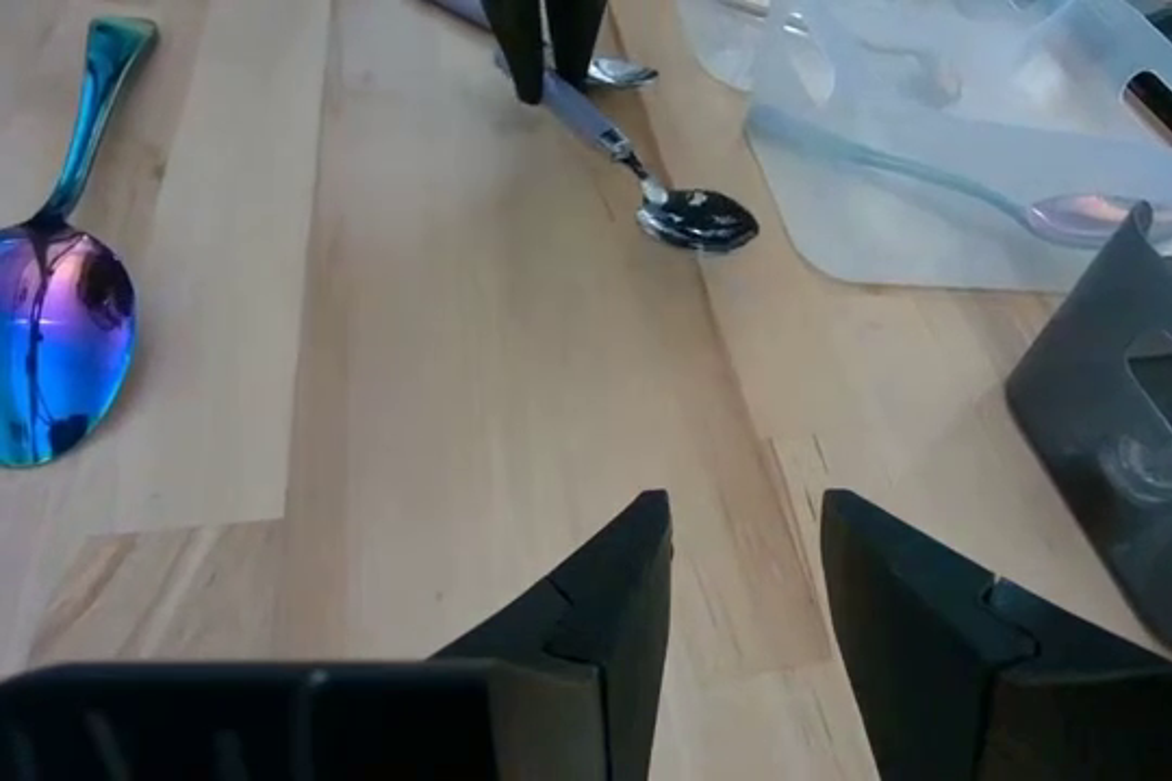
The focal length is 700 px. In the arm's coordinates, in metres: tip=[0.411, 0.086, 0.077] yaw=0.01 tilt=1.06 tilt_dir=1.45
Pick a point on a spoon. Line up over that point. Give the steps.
Spoon: pixel (66, 280)
Going straight down, the gripper lands at: (648, 687)
Offset right in the picture ≈ -0.169 m
Offset up in the picture ≈ 0.088 m
Picture right, in the arm's axes = (cos(yaw), sin(yaw)) = (cos(0.01), sin(0.01)) = (1.000, 0.010)
Picture up, in the arm's axes = (-sin(yaw), cos(yaw)) = (-0.010, 1.000)
Move = offset right × picture right + offset up × picture up = -0.169 × (1.000, 0.010) + 0.088 × (-0.010, 1.000) = (-0.170, 0.086) m
New position = tip + move = (0.411, 0.086) + (-0.170, 0.086) = (0.241, 0.172) m
Distance to move = √((-0.170)² + 0.086²) = 0.191 m
Lined up before moving (within 0.02 m)? 0.191 ≥ 0.02, so no
